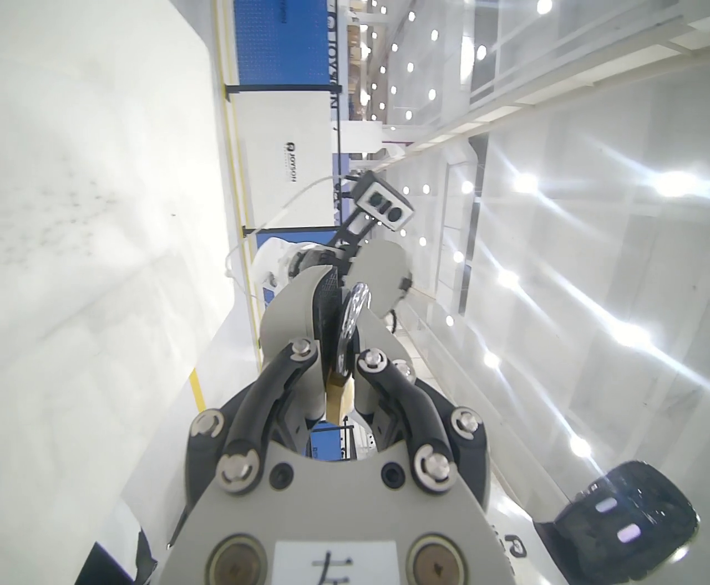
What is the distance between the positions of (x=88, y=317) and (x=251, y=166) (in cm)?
321.0

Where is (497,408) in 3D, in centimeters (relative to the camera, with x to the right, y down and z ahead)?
(447.6, 336.6, 760.7)

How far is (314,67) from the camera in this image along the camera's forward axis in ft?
8.665

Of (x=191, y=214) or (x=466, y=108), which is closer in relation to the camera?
(x=191, y=214)

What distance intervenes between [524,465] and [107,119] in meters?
9.551

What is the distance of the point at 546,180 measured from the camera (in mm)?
6432

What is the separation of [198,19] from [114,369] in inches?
114.90

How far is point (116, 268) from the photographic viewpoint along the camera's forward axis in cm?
28.9

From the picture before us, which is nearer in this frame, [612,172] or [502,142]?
[612,172]

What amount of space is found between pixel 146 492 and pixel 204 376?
0.932 m

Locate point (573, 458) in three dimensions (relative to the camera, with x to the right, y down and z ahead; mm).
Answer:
(5316, 3844, 5748)

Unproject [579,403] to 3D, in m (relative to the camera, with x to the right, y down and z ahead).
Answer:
(5.371, 2.509, 5.768)

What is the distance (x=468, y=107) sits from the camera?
7512mm

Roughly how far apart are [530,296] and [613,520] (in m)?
7.789

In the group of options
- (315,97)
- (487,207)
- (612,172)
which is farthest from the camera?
(487,207)

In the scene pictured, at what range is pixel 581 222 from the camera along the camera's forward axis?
18.951 ft

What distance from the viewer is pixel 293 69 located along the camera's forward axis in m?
2.641

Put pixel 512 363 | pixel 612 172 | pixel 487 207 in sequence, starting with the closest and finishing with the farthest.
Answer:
pixel 612 172, pixel 512 363, pixel 487 207

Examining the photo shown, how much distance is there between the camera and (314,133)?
9.485ft

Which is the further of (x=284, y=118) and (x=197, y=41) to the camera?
(x=284, y=118)

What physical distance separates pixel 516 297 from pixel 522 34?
6.490 meters

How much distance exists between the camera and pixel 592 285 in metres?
5.620

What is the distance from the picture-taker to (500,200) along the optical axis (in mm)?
7539
